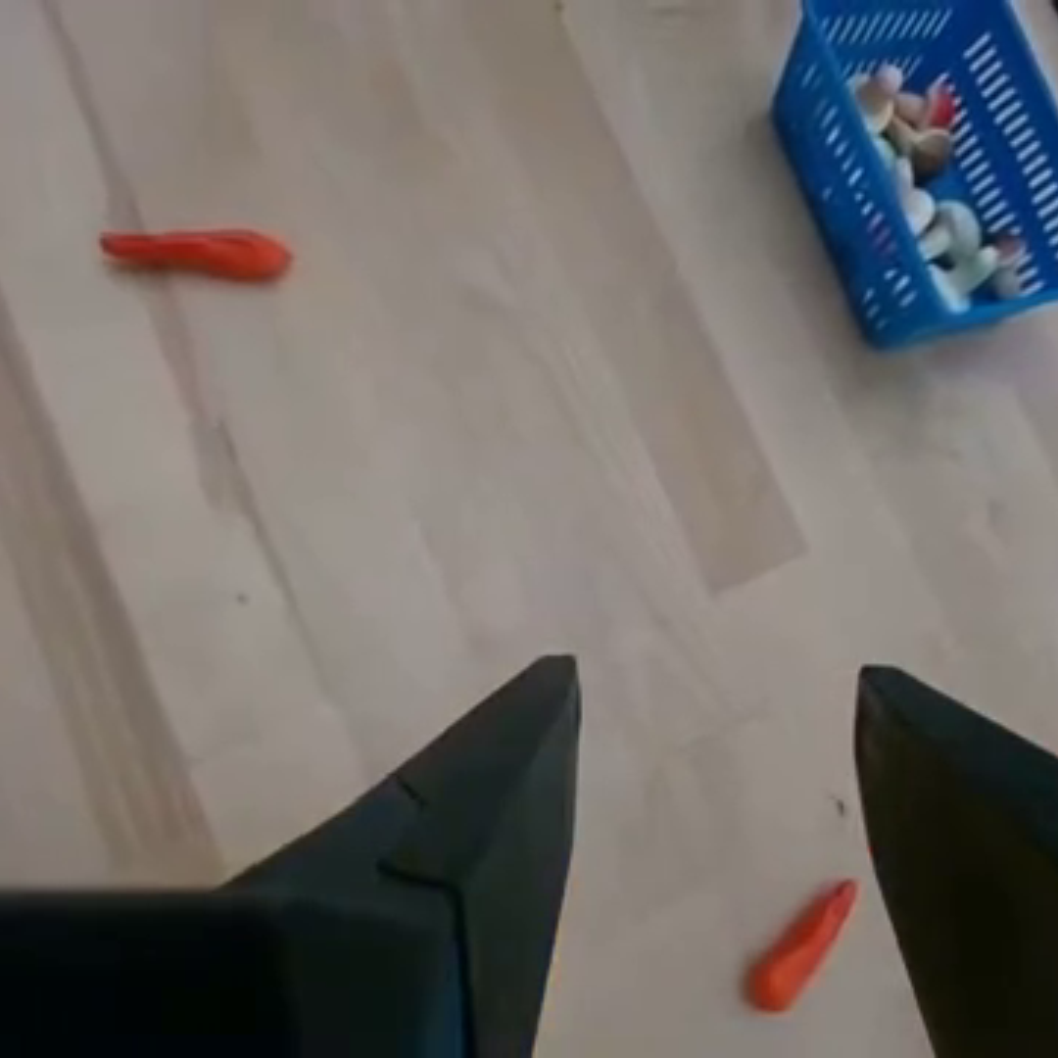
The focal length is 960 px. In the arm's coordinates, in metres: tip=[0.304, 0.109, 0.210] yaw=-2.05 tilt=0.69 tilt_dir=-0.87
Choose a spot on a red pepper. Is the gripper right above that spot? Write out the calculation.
Red pepper: at (236, 254)
Where the gripper would land: (467, 757)
Gap right in the image: about -0.089 m
Gap up in the image: about 0.165 m
Image right, in the arm's axes = (cos(yaw), sin(yaw)) = (cos(-2.05), sin(-2.05)) = (-0.461, -0.887)
Image up, in the arm's axes = (-sin(yaw), cos(yaw)) = (0.887, -0.461)
Move = gap right * image right + gap up * image up = -0.089 * (-0.461, -0.887) + 0.165 * (0.887, -0.461) = (0.187, 0.003) m
Goal = tip + move = (0.304, 0.109) + (0.187, 0.003) = (0.491, 0.112) m
Length of the move = sqrt(0.187^2 + 0.003^2) = 0.187 m
Lined up (within 0.02 m)? 0.187 >= 0.02, so no
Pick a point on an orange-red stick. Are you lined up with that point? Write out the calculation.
Orange-red stick: at (786, 968)
Where the gripper would land: (467, 757)
Gap right in the image: about 0.110 m
Gap up in the image: about -0.069 m
Image right, in the arm's axes = (cos(yaw), sin(yaw)) = (cos(-2.05), sin(-2.05)) = (-0.461, -0.887)
Image up, in the arm's axes = (-sin(yaw), cos(yaw)) = (0.887, -0.461)
Move = gap right * image right + gap up * image up = 0.110 * (-0.461, -0.887) + (-0.069) * (0.887, -0.461) = (-0.112, -0.066) m
Goal = tip + move = (0.304, 0.109) + (-0.112, -0.066) = (0.192, 0.043) m
Length of the move = sqrt((-0.112)^2 + (-0.066)^2) = 0.130 m
Lined up (within 0.02 m)? 0.130 >= 0.02, so no
